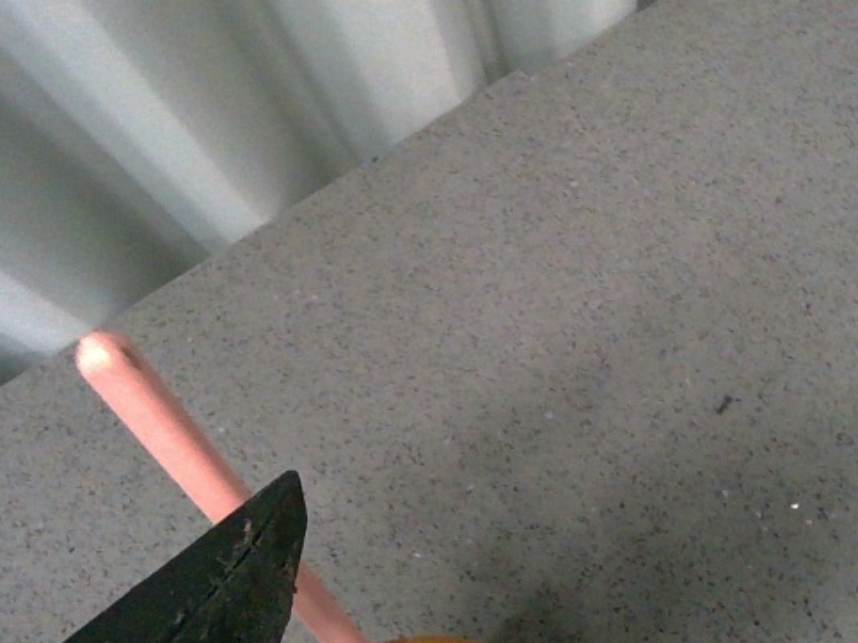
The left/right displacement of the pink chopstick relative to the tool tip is 0.068 metres to the left.
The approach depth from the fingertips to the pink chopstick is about 0.012 metres.
